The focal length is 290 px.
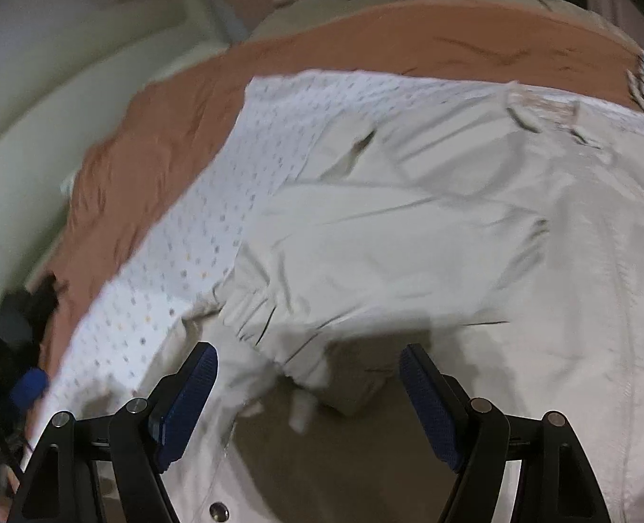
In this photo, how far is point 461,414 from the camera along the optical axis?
2.74 inches

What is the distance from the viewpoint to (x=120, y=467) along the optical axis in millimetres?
42

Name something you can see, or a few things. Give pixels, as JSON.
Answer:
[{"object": "dotted sheet", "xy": [198, 215]}, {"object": "cream jacket", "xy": [429, 244]}]

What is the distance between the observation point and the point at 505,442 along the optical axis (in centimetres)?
5.4

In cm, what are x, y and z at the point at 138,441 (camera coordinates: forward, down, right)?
(5.2, 4.5, -4.5)

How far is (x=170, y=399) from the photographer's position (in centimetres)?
7.1

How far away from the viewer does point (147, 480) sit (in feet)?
0.136

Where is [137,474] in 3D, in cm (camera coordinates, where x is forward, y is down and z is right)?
(4.2, 4.7, -4.0)

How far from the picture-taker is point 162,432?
0.197 feet

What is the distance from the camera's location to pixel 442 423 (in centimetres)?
7.2

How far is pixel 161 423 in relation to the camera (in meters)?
0.061
